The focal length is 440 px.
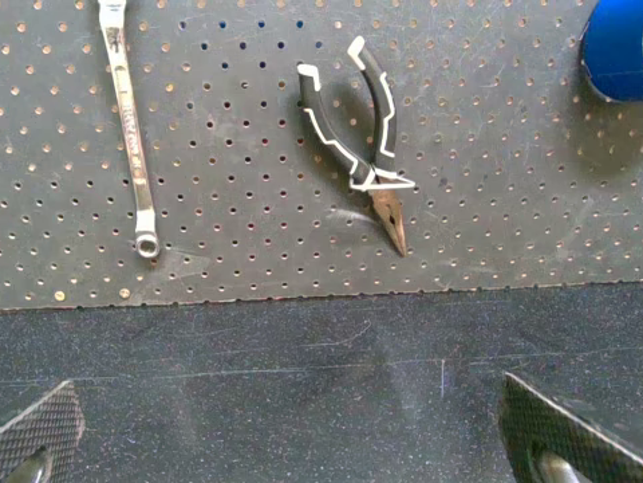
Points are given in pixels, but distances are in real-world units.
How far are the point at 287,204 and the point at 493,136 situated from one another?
0.163 m

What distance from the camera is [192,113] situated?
29.7cm

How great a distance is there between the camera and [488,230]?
36.8 centimetres

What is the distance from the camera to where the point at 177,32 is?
0.277m

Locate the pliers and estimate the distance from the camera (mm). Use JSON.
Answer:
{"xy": [383, 116], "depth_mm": 301}

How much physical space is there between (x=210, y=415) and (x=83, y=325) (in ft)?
0.445

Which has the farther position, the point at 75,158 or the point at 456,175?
the point at 456,175

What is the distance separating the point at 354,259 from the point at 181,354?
0.504ft

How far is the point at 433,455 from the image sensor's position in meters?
0.250

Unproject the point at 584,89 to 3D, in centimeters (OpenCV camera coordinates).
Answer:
(19.2, -11.1, 33.7)

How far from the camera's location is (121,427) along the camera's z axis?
0.247 meters

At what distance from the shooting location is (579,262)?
393 millimetres

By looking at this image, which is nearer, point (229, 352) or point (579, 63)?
point (229, 352)

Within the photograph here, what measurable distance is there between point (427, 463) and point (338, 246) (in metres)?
0.167

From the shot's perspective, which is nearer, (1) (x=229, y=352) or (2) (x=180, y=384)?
(2) (x=180, y=384)

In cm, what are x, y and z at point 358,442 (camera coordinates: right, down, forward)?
(2.1, 11.6, 25.3)

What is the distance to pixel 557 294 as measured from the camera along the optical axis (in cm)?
38.7

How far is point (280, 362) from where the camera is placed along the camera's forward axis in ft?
0.985

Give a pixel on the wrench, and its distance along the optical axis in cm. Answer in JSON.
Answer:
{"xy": [129, 128], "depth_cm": 28.6}
